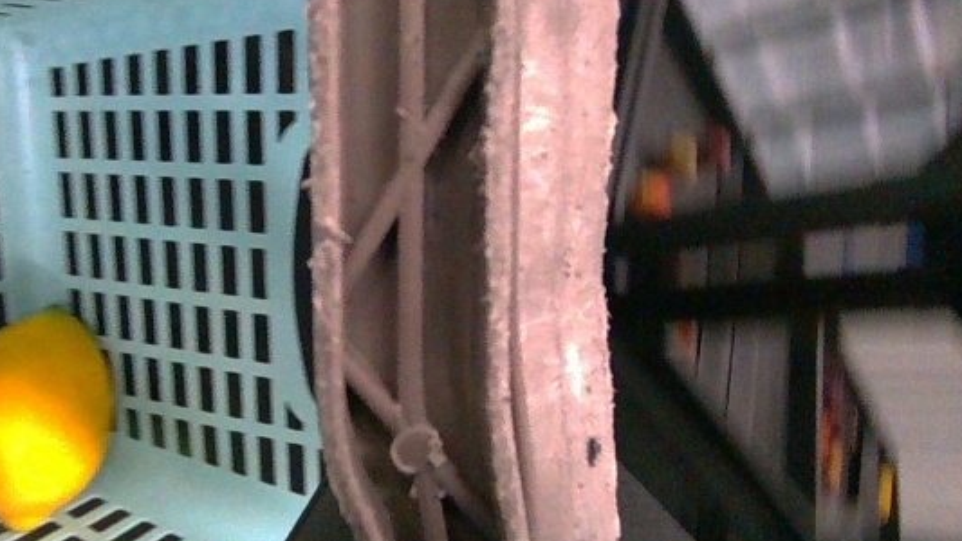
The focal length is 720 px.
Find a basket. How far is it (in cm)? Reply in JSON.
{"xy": [65, 101], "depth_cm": 32.4}
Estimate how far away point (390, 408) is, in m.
0.068
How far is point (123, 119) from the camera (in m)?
0.312
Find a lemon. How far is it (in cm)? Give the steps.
Location: (33, 440)
Edge pixels: (14, 529), (57, 309)
Size in the image = √((57 − 14)² + (529 − 309)²) = 224 px
Actual size ≈ 9.7 cm
Depth = focal length × actual size ÷ size in the image = 720 × 9.7 ÷ 224 = 31.2 cm
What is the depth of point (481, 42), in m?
0.070
